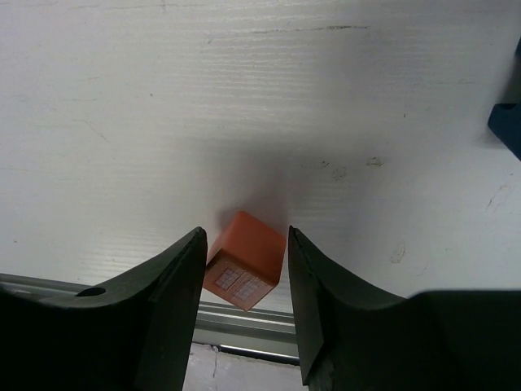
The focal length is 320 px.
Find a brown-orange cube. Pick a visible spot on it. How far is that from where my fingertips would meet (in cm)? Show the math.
Where the fingertips would meet: at (247, 236), depth ≈ 14.9 cm
Brown-orange cube: at (245, 258), depth ≈ 12.9 cm
Ahead = object depth − fingertip depth = 12.9 − 14.9 = -2.0 cm
Right of the fingertips ≈ 0.0 cm
Down from the fingertips ≈ 0.7 cm
Total distance = √(ahead² + right² + down²) = √((-2.0)² + 0.0² + 0.7²) = 2.1 cm
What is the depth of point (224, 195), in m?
0.154
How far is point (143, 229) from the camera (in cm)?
17.8
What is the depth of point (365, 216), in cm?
14.4
